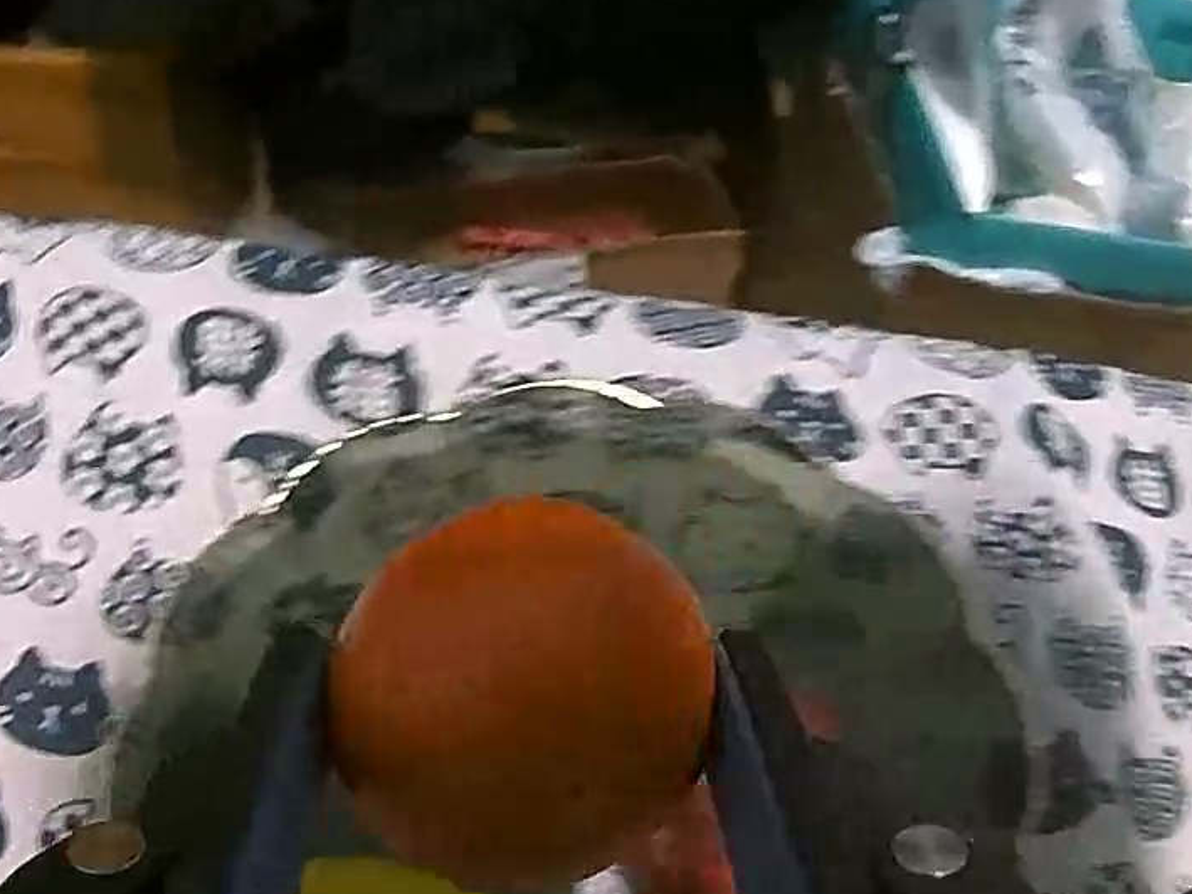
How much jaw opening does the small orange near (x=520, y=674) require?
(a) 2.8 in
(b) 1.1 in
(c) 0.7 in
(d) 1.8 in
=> (d) 1.8 in
